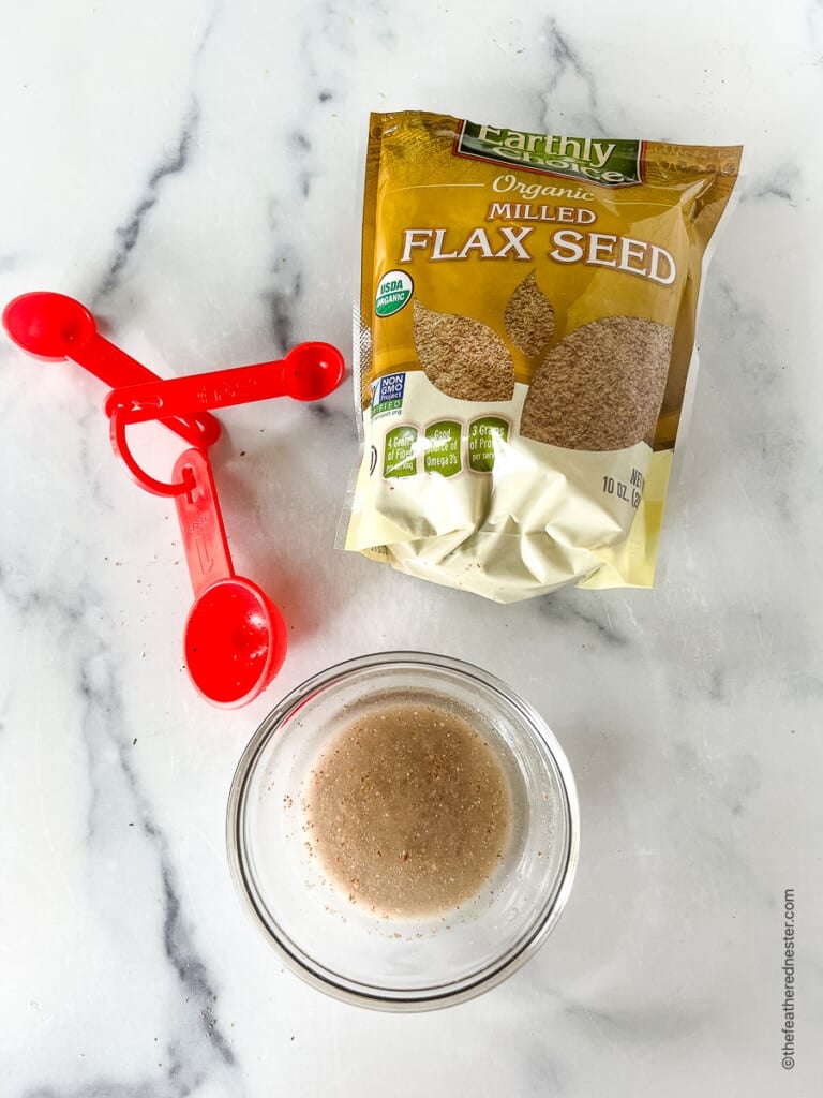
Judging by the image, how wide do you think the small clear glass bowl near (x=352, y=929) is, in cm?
13.3 cm
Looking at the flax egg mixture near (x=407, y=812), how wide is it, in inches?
3.2 in
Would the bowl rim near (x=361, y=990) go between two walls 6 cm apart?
no
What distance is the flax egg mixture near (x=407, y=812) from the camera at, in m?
0.512 m
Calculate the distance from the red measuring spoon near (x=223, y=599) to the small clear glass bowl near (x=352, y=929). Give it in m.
0.135 m
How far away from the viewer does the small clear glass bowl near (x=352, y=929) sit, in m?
0.521 m
